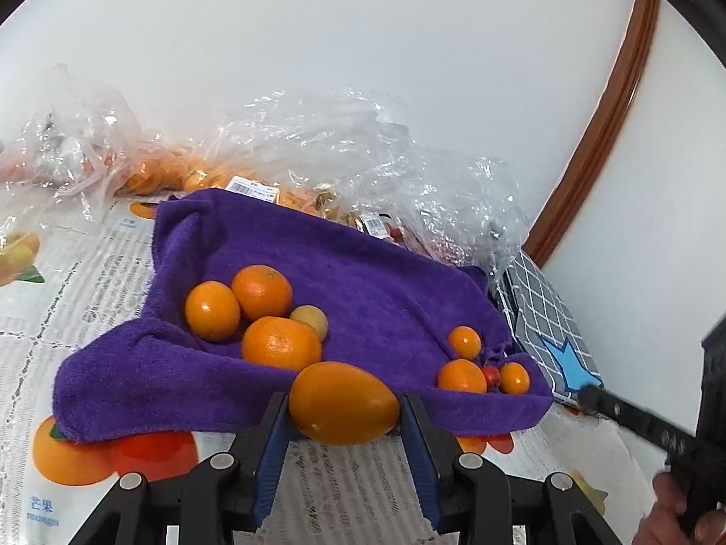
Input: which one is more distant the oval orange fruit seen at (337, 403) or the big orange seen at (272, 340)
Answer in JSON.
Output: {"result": "big orange"}
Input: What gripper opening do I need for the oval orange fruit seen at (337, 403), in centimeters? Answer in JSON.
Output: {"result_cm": 4.1}
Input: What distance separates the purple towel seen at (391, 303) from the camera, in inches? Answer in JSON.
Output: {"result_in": 12.2}
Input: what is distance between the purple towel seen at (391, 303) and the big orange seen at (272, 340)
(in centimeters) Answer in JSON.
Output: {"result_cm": 17.8}
